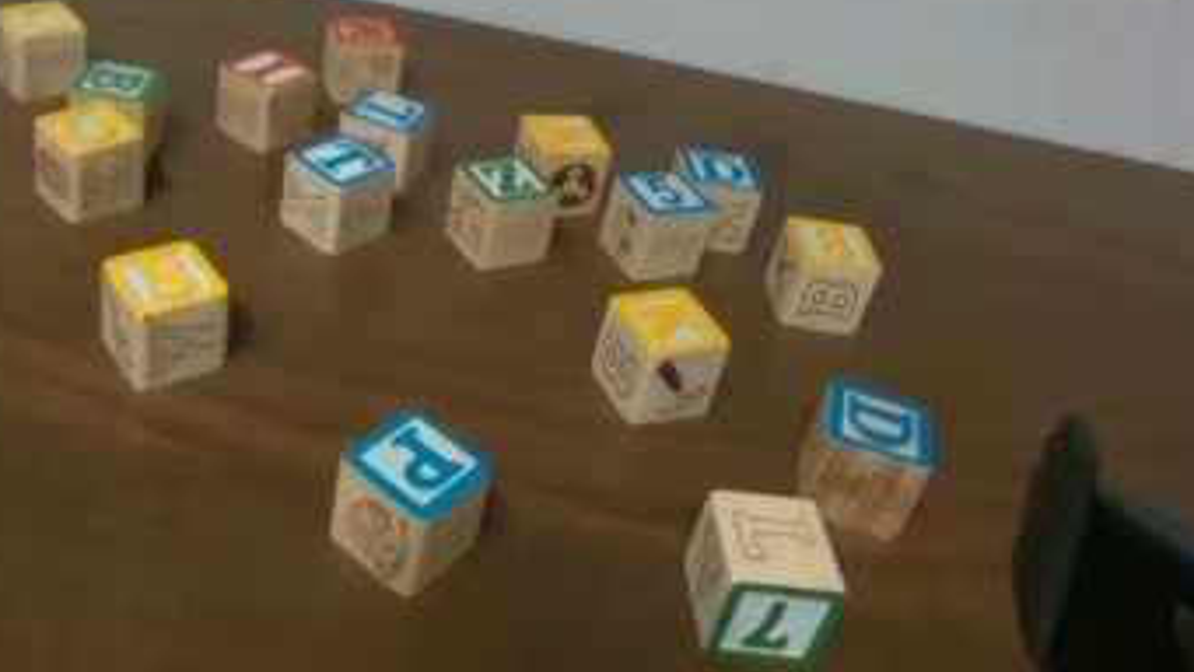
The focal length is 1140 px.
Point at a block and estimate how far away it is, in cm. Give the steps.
Position in the image: (418, 470)
Opposite edges: (357, 562), (457, 436)
Span in the image = √((457 − 357)² + (562 − 436)²) = 161 px
Actual span ≈ 4.3 cm
Distance = focal length × actual span ÷ span in the image = 1140 × 4.3 ÷ 161 = 30.4 cm
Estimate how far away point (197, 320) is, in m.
0.34
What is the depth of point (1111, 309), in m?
0.48
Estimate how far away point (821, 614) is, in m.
0.29
